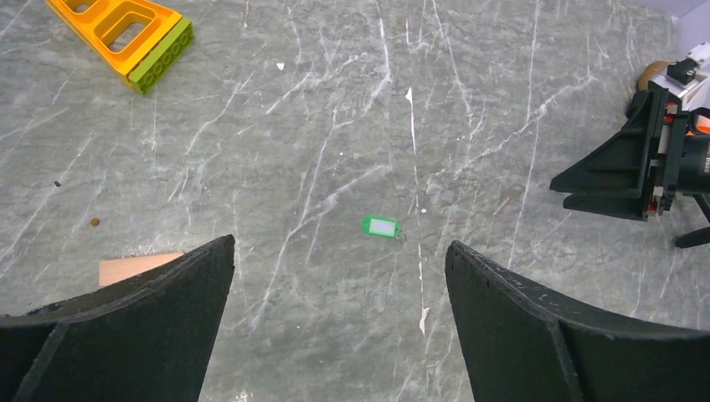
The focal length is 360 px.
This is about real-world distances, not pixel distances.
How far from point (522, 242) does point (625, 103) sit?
1.181ft

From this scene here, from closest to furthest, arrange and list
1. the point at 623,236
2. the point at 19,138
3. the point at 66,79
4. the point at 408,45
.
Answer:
1. the point at 19,138
2. the point at 66,79
3. the point at 408,45
4. the point at 623,236

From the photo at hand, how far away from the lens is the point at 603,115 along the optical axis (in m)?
0.61

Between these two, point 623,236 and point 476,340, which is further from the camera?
point 623,236

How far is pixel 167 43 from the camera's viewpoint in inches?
15.36

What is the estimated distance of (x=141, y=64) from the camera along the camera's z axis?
0.38 m

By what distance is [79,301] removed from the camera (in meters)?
0.08

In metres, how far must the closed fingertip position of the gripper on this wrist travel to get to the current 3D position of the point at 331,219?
0.28

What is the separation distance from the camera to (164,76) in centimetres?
41.3

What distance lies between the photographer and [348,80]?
18.92 inches

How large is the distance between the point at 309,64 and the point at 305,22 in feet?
0.21

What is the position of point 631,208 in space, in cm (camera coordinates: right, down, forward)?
(31.6, 0.5, 40.7)

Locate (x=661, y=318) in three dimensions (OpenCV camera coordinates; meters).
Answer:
(0.466, 0.175, 0.543)

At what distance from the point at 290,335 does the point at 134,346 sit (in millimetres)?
326

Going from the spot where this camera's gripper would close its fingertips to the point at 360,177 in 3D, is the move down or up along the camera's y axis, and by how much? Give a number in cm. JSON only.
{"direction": "up", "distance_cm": 4.9}

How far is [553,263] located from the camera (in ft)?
1.67

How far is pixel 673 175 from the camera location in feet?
1.09

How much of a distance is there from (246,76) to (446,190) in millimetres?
294

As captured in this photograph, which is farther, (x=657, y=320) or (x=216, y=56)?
(x=657, y=320)

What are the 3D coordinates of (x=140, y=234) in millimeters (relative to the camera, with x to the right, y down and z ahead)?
(-220, 32, 369)

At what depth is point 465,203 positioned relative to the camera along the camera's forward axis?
0.49 metres

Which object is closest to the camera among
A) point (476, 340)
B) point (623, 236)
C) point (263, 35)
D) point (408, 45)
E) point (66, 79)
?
point (476, 340)

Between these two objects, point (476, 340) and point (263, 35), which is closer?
point (476, 340)

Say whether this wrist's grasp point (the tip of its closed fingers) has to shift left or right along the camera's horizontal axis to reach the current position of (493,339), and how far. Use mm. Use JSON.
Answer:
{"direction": "right", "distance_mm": 44}

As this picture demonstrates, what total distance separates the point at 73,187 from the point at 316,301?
0.907 ft

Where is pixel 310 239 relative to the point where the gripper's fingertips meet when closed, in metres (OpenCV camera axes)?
(-0.044, 0.024, 0.268)

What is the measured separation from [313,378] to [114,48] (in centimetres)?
42.6
